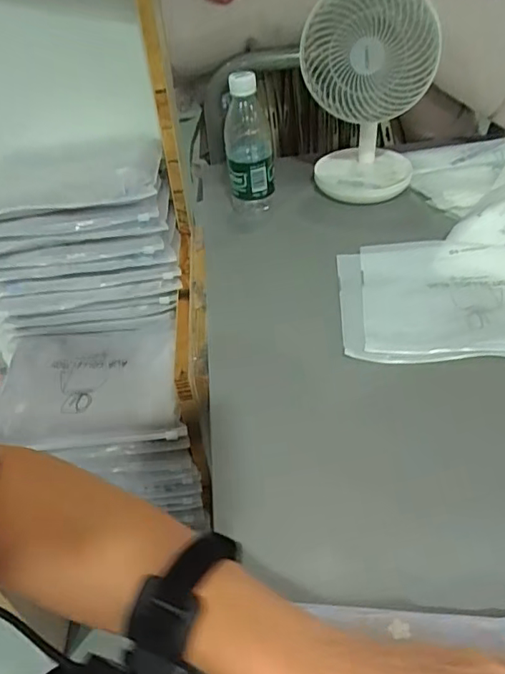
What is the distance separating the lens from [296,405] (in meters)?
0.545

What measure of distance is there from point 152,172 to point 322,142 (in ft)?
1.467

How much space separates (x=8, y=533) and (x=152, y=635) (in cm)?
9.6

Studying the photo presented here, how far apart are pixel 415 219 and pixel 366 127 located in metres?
0.142

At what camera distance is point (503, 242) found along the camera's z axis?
0.628 m

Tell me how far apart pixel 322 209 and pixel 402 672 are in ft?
1.944

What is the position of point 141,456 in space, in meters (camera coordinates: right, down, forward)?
(-0.117, 0.127, 0.570)

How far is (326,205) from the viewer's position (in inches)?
29.06

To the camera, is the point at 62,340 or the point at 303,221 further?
the point at 303,221

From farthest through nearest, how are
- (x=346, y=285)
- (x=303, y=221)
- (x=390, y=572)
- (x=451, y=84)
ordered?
(x=451, y=84) → (x=303, y=221) → (x=346, y=285) → (x=390, y=572)

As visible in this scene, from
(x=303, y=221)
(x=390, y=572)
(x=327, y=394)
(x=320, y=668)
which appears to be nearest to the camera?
(x=320, y=668)

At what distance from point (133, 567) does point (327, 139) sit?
83.4 cm

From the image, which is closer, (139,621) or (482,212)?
(139,621)

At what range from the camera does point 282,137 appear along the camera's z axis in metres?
0.959

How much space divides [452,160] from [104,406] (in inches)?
23.30

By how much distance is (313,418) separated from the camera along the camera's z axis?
1.788 feet

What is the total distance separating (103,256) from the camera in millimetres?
603

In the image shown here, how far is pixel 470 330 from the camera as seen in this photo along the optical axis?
0.531 meters

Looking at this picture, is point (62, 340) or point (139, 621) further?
point (62, 340)

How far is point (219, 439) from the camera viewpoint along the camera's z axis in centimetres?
54.5

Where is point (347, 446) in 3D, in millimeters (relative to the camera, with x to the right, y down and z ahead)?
(98, 113, 554)

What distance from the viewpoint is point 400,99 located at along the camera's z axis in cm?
65.8

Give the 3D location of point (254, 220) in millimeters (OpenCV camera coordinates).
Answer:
(2, -161, 744)
